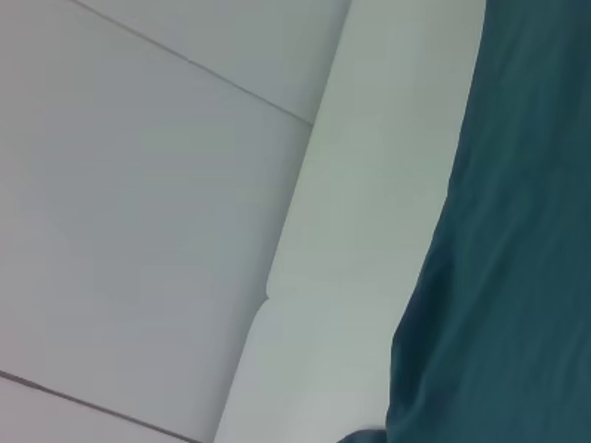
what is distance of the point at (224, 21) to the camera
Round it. 101 centimeters
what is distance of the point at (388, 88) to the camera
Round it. 87 centimeters
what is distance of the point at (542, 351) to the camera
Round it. 50 centimeters
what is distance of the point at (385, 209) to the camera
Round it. 76 centimeters
